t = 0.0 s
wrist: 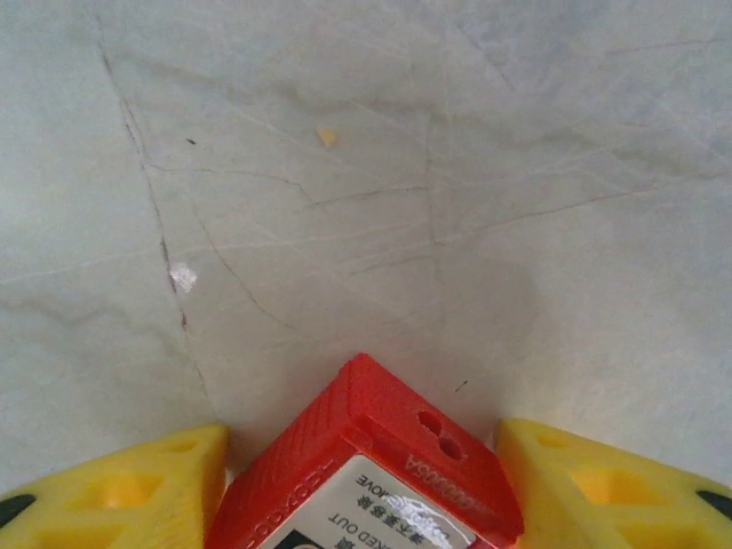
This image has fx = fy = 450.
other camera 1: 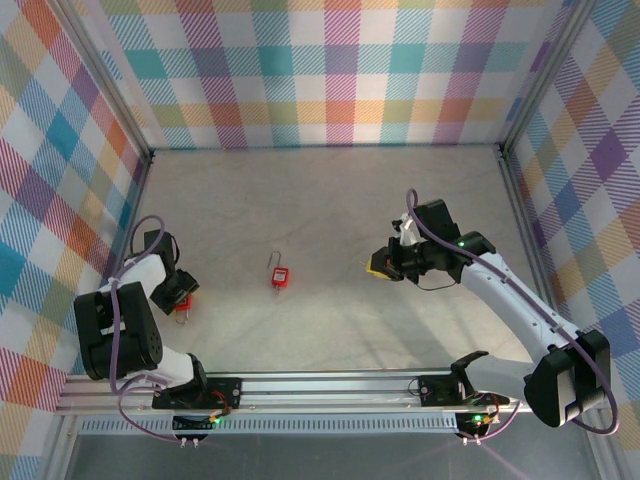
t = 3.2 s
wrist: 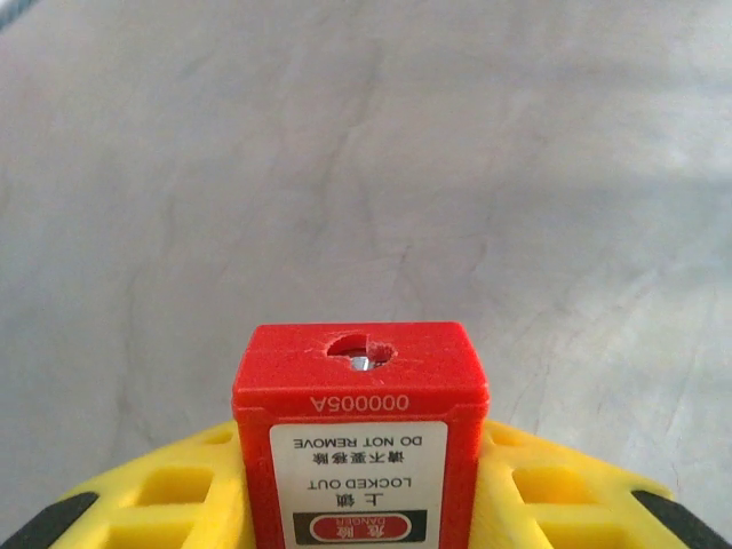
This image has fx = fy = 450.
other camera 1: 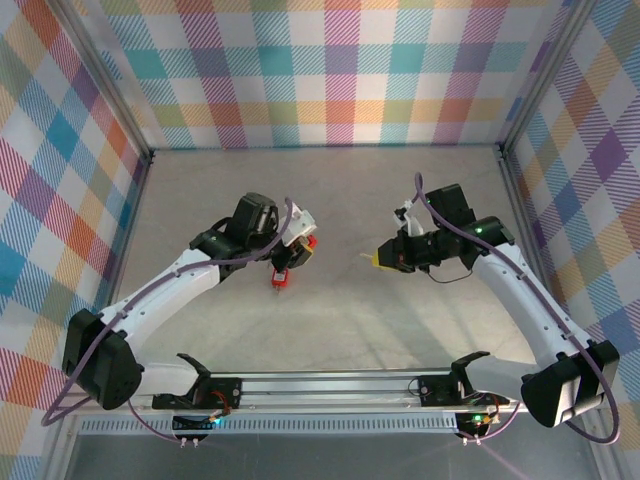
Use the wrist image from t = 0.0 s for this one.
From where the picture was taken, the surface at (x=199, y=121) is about 7.4 cm away.
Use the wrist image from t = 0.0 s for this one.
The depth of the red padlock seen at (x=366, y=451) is 6.8 cm.
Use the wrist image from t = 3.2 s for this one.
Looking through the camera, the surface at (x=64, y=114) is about 36.8 cm away.
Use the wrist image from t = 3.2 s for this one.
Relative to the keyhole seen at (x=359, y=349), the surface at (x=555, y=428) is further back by 18.2 cm.
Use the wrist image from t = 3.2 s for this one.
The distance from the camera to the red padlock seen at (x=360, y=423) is 6.6 cm.
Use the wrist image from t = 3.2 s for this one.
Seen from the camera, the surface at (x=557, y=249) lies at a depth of 30.2 cm.
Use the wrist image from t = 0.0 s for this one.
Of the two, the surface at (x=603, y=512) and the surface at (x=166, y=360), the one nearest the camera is the surface at (x=603, y=512).
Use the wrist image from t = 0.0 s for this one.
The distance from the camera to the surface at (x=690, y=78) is 7.2 cm.
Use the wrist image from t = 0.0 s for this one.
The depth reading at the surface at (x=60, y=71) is 7.2 cm.
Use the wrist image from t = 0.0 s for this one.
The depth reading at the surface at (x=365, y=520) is 7.1 cm.
